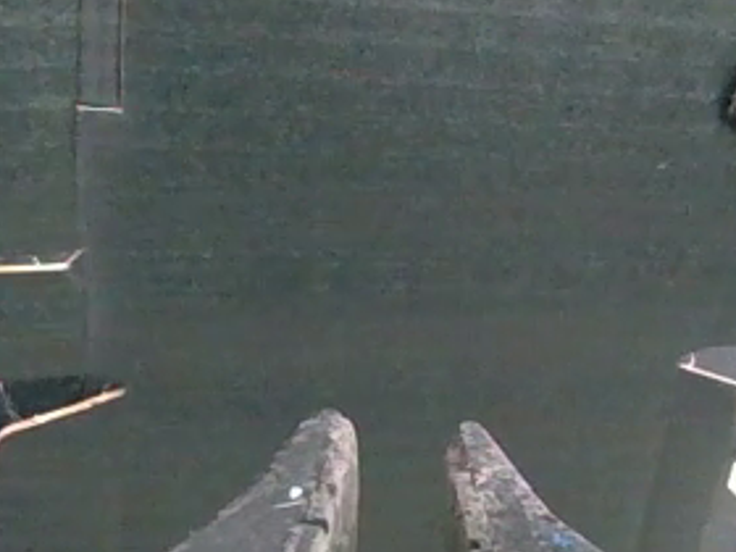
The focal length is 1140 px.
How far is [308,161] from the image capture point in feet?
0.621

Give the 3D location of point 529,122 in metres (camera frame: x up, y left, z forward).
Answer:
(0.027, -0.029, 0.200)

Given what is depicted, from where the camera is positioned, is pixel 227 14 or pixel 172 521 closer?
pixel 227 14

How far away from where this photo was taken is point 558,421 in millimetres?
226

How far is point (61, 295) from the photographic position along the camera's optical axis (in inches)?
7.28

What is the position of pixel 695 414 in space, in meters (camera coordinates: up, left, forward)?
(-0.029, -0.070, 0.238)

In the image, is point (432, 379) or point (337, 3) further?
point (432, 379)

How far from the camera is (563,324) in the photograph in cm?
21.8

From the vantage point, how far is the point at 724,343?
23.1 centimetres

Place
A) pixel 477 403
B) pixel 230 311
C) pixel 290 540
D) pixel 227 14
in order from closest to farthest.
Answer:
pixel 290 540 → pixel 227 14 → pixel 230 311 → pixel 477 403

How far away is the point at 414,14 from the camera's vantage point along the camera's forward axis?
0.186m

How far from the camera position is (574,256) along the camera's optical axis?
0.213 m

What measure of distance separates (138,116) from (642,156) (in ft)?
0.302

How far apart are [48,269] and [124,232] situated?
1.3 centimetres

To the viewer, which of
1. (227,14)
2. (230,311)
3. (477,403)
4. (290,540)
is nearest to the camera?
(290,540)

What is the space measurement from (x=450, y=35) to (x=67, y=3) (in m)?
0.061

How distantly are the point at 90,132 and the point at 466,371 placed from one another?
3.25 inches

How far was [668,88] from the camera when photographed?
8.10 inches

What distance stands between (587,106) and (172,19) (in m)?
0.075

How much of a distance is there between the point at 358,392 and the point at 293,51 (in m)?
0.064

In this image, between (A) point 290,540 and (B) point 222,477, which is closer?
(A) point 290,540

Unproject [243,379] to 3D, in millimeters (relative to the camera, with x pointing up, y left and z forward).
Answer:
(-18, 22, 201)

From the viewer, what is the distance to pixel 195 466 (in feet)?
0.675
